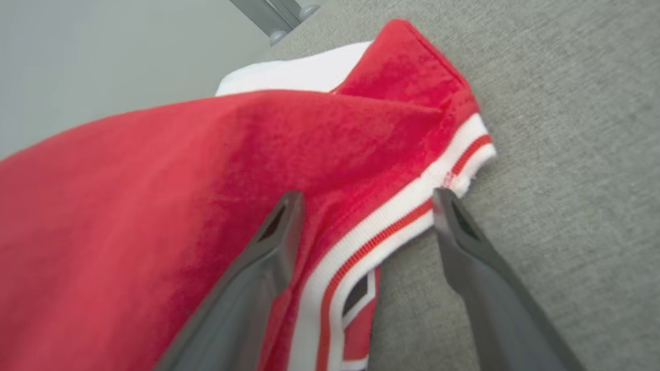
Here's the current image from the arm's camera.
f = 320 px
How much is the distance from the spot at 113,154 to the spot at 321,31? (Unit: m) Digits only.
0.155

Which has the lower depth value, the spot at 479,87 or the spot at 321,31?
spot at 479,87

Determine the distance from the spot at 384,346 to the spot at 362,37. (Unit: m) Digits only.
0.158

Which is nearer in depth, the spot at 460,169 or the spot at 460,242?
spot at 460,242

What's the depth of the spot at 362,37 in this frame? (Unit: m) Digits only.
0.181

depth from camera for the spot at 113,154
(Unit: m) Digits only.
0.119

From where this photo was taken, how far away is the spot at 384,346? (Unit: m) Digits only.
0.108

